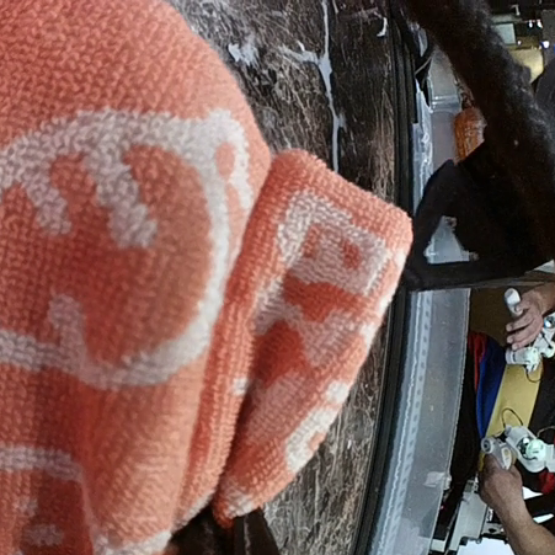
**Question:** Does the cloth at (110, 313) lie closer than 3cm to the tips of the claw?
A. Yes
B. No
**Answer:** B. No

